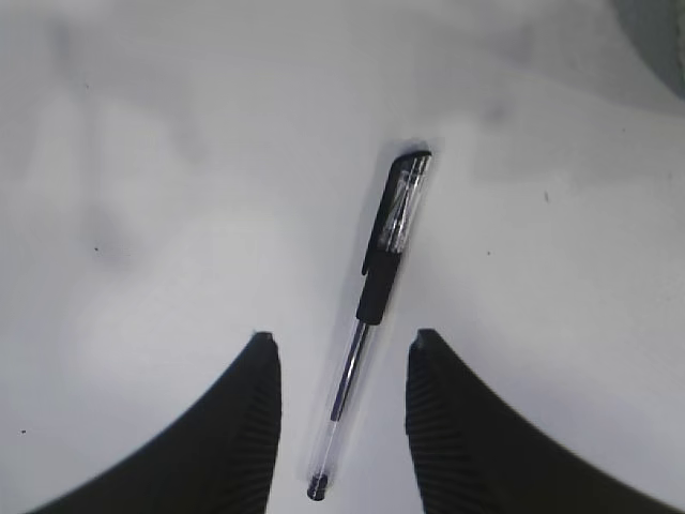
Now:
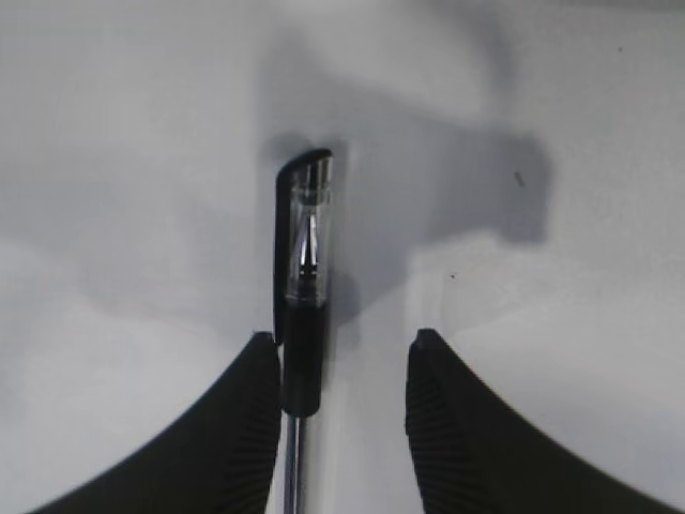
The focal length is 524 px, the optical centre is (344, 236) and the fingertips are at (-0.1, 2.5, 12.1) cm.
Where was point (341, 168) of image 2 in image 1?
[434, 166]
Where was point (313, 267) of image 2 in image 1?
[401, 223]
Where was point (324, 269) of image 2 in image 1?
[408, 228]
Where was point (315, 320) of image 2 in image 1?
[393, 260]
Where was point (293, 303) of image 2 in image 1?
[383, 244]
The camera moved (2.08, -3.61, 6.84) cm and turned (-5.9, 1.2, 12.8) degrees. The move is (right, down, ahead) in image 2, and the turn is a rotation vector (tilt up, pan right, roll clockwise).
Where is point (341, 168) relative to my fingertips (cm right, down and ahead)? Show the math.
Same point in image 1: (434, 166)
Lens distortion: small
Without the rotation = (434, 166) rotated by (5.9, -1.2, -12.8) degrees = (400, 93)
Disparity in y = 93 - 168 = -75 px
Pixels from centre = 93 - 236 = -143 px
Depth = (focal length * move down - pixels from centre * move ahead) / disparity = (524 * (-3.61) - (-143) * 6.84) / (-75) = (-1891.64 - (-978.12)) / (-75) = -913.52 / (-75) = 12.2 cm
Right of the camera = (x - centre x) * depth / focal length = (341 - 344) * 12.2 / 524 = -0.1 cm
Down from the camera = (y - centre y) * depth / focal length = (168 - 236) * 12.2 / 524 = -1.6 cm
Offset = (right, down, depth) - fingertips = (-0.1, -1.6, 12.2) - (-0.1, 2.5, 12.1) = (0.0, -4.1, 0.1) cm
Between the fingers? no
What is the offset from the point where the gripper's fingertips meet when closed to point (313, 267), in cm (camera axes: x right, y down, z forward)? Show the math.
Same point in image 1: (401, 223)
Lens distortion: small
Without the rotation = (401, 223) rotated by (5.9, -1.2, -12.8) degrees = (380, 158)
Disparity in y = 158 - 267 = -109 px
Pixels from centre = 158 - 236 = -78 px
Depth = (focal length * move down - pixels from centre * move ahead) / disparity = (524 * (-3.61) - (-78) * 6.84) / (-109) = (-1891.64 - (-533.52)) / (-109) = -1358.12 / (-109) = 12.5 cm
Right of the camera = (x - centre x) * depth / focal length = (313 - 344) * 12.5 / 524 = -0.7 cm
Down from the camera = (y - centre y) * depth / focal length = (267 - 236) * 12.5 / 524 = 0.7 cm
Offset = (right, down, depth) - fingertips = (-0.7, 0.7, 12.5) - (-0.1, 2.5, 12.1) = (-0.6, -1.8, 0.4) cm
Between the fingers? maybe
